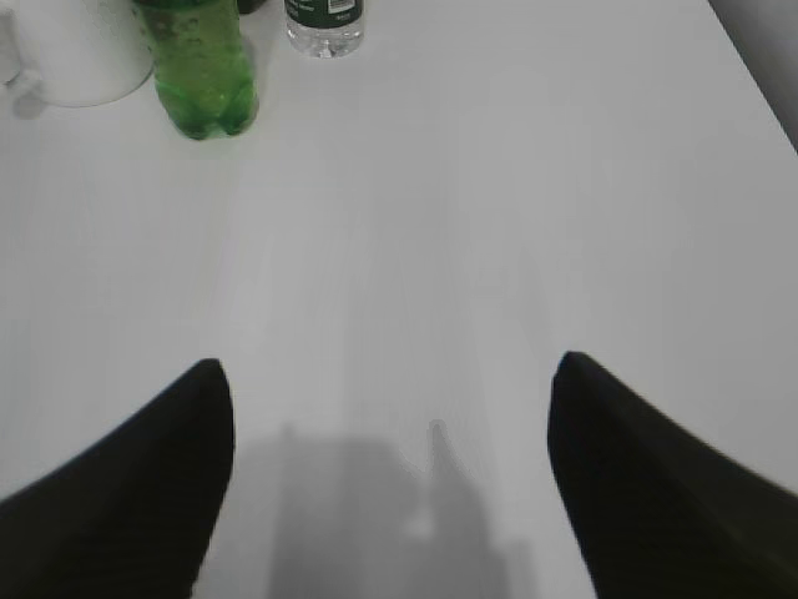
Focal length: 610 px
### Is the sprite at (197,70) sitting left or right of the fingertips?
I'd say left.

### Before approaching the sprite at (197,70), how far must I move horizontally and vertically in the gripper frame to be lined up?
It's 10.7 centimeters left and 3.5 centimeters up in the gripper's frame.

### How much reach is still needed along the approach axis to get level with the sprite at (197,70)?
Close to 27.0 centimeters.

